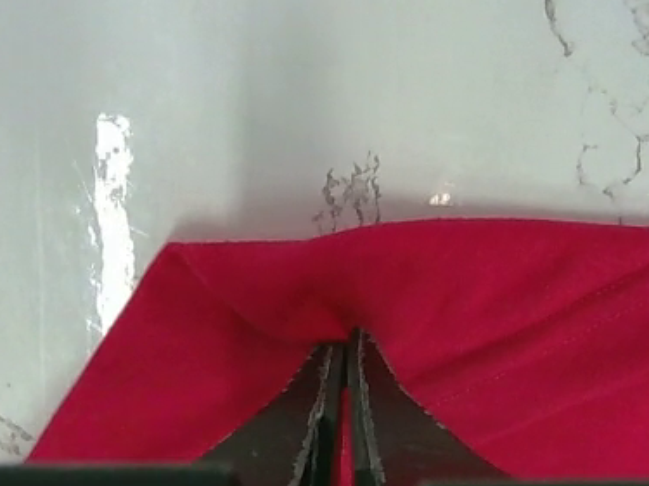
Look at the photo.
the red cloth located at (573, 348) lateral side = right
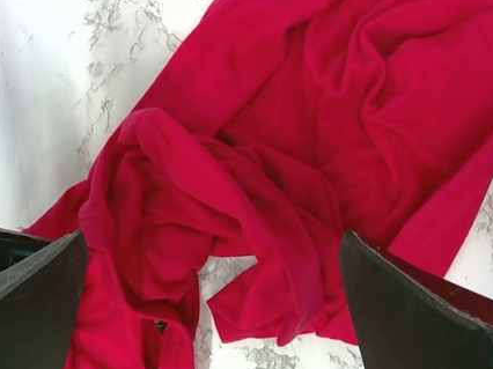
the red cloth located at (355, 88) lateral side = right
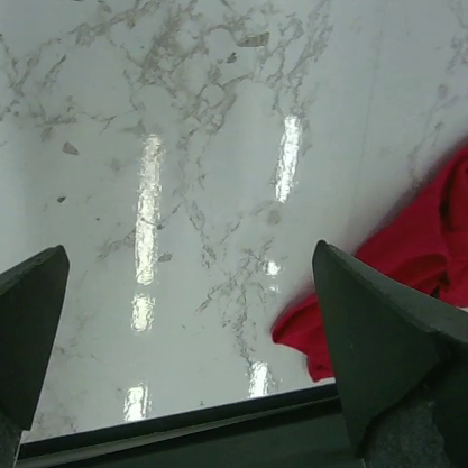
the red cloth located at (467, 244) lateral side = right
